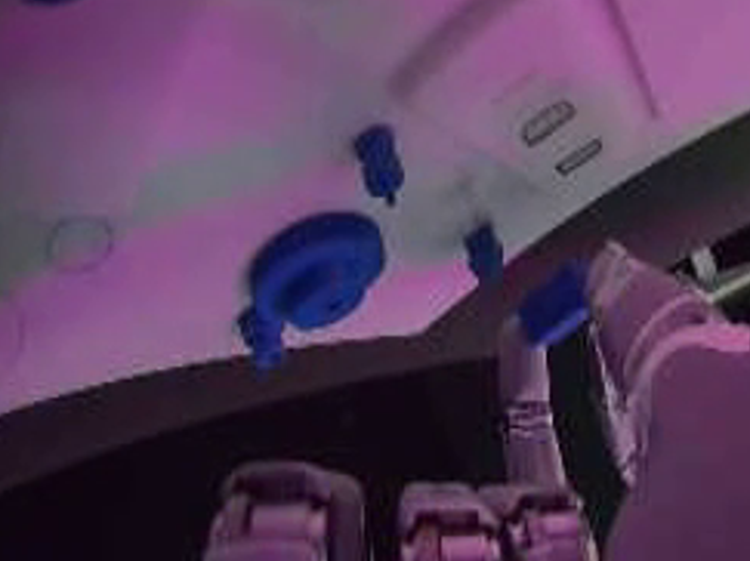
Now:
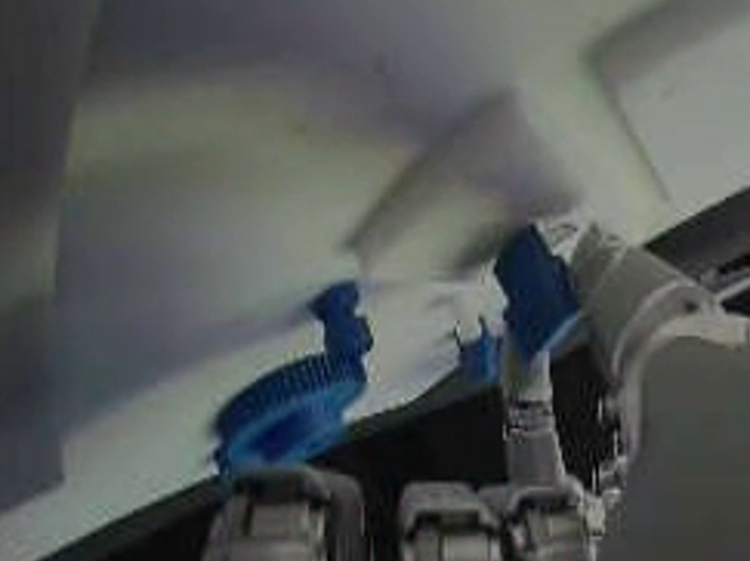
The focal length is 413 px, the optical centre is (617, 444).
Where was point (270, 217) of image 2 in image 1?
[341, 30]
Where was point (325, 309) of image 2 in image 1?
[363, 148]
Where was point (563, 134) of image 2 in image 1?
[563, 14]
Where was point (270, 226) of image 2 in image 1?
[339, 39]
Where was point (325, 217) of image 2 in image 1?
[379, 47]
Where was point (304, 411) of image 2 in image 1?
[327, 265]
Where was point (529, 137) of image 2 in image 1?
out of view
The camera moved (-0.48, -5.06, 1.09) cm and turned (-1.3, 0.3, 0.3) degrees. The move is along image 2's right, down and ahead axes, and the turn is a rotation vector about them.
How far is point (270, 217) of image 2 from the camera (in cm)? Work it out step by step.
In image 1: (341, 30)
Lens distortion: too large to triangulate
Depth ~ 5.7 cm
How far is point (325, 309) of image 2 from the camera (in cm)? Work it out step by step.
In image 1: (363, 148)
Lens distortion: too large to triangulate
Depth ~ 9.5 cm
